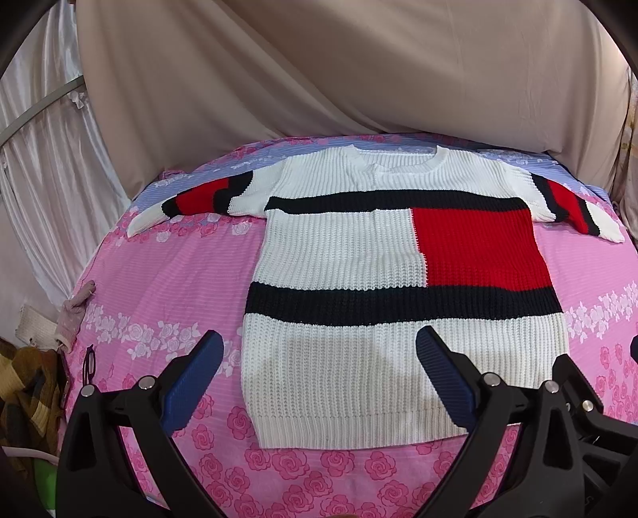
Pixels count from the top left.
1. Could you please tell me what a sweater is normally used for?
It is normally worn on the upper body to keep warm.
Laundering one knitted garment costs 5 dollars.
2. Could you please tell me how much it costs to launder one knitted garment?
5 dollars.
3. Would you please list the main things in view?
A knitted sweater, a floral bedspread, a beige fabric backdrop, a pale curtain and black gripper parts.
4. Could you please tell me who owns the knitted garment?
Sorry, the photo can't tell me that.
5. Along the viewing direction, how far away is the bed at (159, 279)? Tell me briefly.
Estimated at 35.6 centimeters.
